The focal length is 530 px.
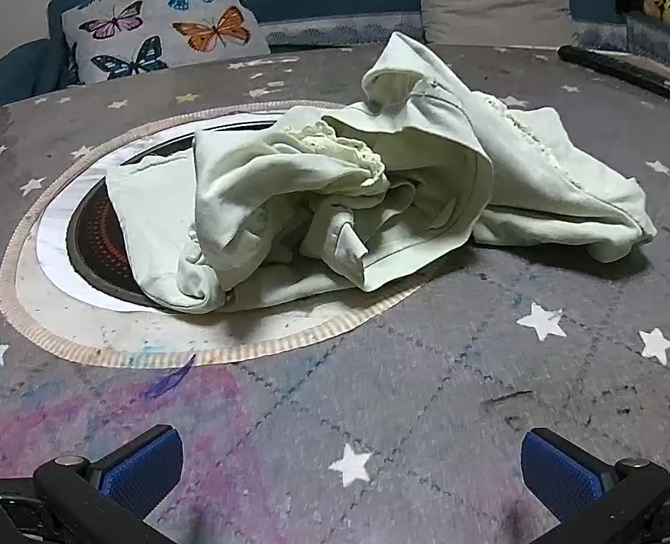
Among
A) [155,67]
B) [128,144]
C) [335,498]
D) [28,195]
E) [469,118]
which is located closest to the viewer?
[335,498]

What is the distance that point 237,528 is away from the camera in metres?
0.17

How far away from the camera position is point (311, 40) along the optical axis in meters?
1.80

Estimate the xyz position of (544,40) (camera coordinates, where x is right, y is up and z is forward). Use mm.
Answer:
(757, 863, 1697)

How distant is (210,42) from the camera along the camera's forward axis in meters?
1.53

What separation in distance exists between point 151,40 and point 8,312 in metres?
1.47

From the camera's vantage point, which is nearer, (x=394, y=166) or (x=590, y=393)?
(x=590, y=393)

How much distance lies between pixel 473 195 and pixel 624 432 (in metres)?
0.14

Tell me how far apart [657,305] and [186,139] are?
0.39 m

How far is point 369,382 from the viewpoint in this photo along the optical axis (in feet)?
0.74

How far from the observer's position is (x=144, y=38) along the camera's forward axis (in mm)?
1481

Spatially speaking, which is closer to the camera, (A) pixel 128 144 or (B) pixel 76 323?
(B) pixel 76 323

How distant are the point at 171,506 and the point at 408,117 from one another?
19.8 centimetres

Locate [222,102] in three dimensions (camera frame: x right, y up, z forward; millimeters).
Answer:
(-116, 174, 513)

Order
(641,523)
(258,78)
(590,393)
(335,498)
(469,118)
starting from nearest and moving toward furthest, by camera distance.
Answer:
(641,523), (335,498), (590,393), (469,118), (258,78)

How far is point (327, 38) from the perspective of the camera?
5.918 ft

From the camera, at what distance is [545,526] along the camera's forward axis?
0.541 feet

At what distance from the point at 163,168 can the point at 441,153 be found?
0.24 metres

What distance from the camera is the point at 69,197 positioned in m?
0.39

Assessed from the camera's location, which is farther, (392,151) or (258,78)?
(258,78)

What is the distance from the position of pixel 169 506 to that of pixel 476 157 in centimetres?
20.5

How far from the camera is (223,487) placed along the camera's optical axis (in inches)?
7.42

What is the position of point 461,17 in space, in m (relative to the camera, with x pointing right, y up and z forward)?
(0.440, 0.912, 1.686)
